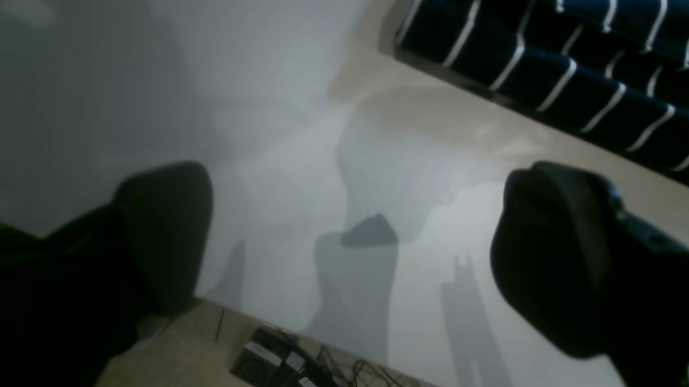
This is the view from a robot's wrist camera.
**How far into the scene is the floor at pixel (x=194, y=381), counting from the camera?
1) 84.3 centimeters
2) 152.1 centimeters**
1)

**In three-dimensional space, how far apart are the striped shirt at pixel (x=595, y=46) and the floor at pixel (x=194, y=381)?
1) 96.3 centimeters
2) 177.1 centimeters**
1)

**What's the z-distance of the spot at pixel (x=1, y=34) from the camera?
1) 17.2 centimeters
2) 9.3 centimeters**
1)

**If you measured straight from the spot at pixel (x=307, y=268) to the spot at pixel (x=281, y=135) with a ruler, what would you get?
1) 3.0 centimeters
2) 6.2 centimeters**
2)

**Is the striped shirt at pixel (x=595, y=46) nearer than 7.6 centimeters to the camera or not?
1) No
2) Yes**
1)

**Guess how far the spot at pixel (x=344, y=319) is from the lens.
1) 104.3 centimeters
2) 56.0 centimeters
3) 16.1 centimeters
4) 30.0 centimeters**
3)

